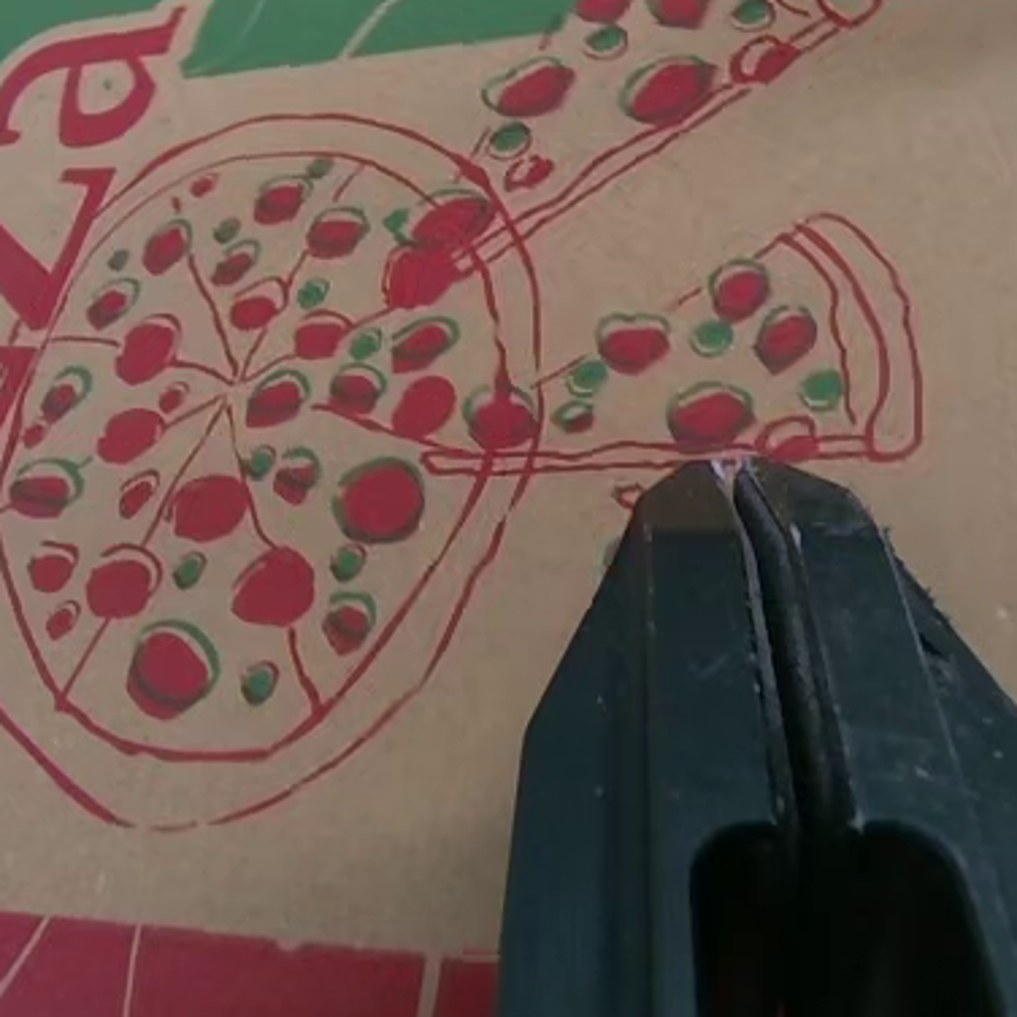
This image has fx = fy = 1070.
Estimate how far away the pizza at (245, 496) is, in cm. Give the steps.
Physical span ≈ 9.2 cm
Edge pixels: (106, 812), (405, 134)
Span in the image = sqrt((405 - 106)^2 + (812 - 134)^2) = 741 px
Distance = focal length * physical span / span in the image = 1070 * 9.2 / 741 = 13.3 cm
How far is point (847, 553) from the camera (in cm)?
8.1
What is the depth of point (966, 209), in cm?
11.5
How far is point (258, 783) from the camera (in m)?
0.103
